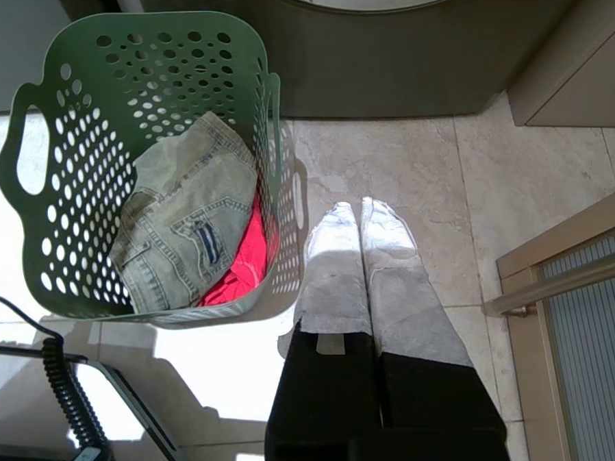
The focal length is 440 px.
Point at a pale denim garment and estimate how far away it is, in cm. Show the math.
Position in the image: (186, 209)
Opposite edges: (127, 199), (244, 232)
Span in the image = √((244 - 127)² + (232 - 199)²) = 122 px
Real span ≈ 19.4 cm
Depth = focal length × real span / span in the image = 440 × 19.4 / 122 = 70.0 cm
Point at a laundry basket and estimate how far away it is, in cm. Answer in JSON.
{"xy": [144, 69], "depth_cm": 67.7}
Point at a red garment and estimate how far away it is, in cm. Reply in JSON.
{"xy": [244, 275], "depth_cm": 69.8}
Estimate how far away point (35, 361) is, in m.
0.493
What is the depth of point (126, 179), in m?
0.745
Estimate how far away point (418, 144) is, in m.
0.956
